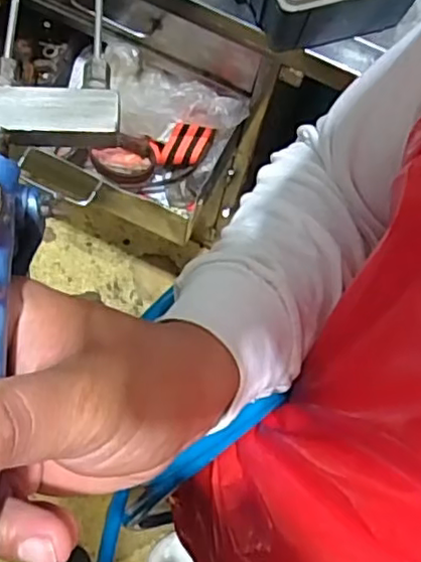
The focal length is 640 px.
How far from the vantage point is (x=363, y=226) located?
0.36 m

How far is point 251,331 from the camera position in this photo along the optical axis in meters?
0.28

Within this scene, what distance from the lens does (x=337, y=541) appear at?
294 mm

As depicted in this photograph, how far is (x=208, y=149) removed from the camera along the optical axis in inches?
33.75

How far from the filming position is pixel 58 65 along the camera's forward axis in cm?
85.2

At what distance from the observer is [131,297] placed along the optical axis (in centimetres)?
142.6

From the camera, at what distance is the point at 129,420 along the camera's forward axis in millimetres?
212

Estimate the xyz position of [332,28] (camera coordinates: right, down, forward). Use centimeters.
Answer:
(11.7, -24.6, 61.0)

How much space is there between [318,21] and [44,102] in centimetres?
42.6

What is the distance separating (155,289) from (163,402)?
1223 millimetres

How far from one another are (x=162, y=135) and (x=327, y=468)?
61.1 centimetres

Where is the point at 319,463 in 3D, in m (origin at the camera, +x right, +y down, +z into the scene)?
(0.050, 0.084, 0.320)

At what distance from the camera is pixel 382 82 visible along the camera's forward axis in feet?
1.07

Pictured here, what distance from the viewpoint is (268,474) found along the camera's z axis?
14.36 inches

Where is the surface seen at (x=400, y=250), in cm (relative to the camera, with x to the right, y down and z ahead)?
(7.2, -1.3, 25.4)

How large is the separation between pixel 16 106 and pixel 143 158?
0.68 metres
